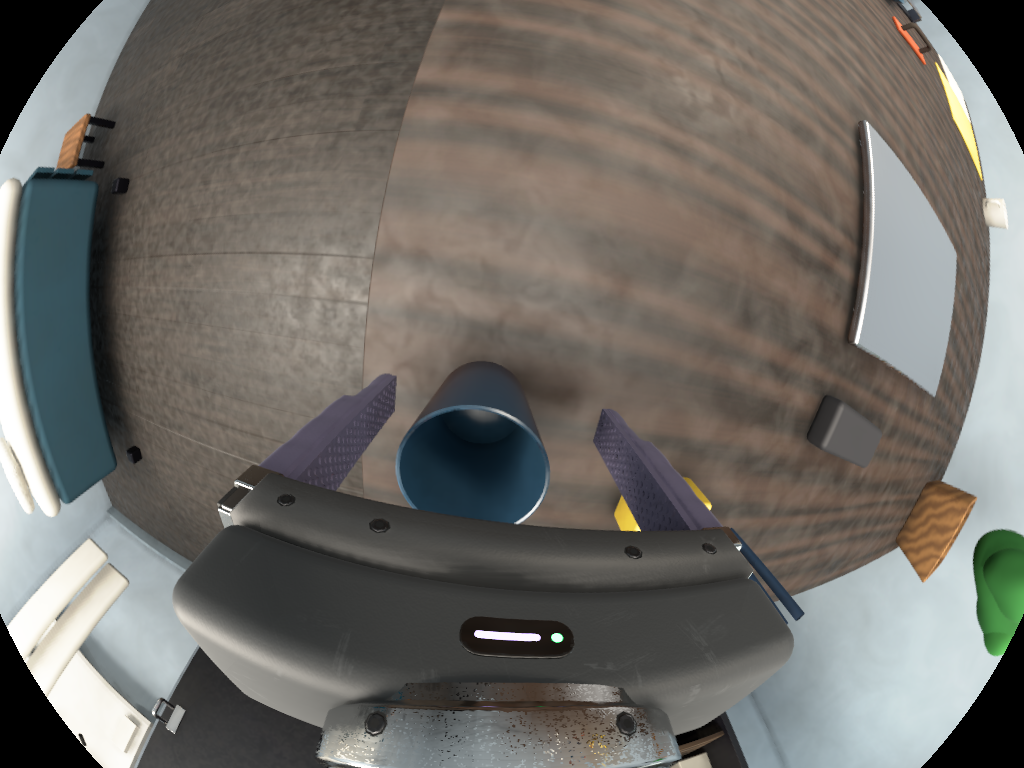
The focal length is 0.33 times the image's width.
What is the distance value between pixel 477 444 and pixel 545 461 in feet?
0.361

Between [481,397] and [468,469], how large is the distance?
3.33 inches

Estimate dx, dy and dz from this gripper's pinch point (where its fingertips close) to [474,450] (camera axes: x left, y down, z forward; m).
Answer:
(0.019, 0.033, 0.041)

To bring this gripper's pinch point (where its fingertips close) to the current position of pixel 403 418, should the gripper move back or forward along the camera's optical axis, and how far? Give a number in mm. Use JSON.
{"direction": "forward", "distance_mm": 53}

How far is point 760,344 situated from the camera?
252 mm

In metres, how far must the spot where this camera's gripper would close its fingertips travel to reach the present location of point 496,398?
0.045

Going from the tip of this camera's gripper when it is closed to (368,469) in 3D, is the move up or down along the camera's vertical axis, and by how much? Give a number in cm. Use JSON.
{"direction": "down", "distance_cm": 5.9}

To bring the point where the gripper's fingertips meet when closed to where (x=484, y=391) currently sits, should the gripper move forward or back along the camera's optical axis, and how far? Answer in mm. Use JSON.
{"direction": "back", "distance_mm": 38}

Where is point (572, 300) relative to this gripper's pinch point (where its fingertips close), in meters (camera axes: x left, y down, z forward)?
(-0.052, -0.077, 0.030)

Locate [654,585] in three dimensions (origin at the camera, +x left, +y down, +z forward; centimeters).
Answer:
(-3.1, 4.4, 6.0)

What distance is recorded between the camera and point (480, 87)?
0.605 feet

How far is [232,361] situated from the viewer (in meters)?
0.977

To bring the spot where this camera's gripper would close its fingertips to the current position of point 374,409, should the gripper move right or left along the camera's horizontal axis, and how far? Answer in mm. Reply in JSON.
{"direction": "left", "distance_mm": 61}

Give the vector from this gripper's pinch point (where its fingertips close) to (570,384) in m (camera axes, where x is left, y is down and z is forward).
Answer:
(-0.053, -0.016, 0.049)

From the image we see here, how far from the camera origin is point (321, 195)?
83.4cm

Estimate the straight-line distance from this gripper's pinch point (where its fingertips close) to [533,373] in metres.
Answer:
0.057

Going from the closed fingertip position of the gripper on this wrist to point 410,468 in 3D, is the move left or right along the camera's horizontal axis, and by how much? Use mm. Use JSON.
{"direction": "left", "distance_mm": 46}

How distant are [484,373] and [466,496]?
0.077 m

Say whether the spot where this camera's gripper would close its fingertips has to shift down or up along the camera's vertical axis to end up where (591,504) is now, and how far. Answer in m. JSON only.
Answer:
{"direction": "down", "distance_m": 0.095}

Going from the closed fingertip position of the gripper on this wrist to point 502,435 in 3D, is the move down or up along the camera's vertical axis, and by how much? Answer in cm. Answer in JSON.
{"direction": "down", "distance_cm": 2.3}
